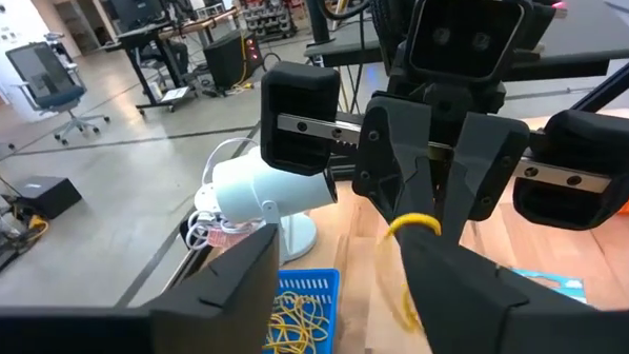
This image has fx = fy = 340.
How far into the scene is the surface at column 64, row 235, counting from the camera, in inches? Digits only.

94.6

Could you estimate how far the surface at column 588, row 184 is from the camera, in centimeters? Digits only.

16.9

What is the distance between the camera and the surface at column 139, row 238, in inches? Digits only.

85.6

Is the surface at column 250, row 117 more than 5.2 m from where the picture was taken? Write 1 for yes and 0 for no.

0

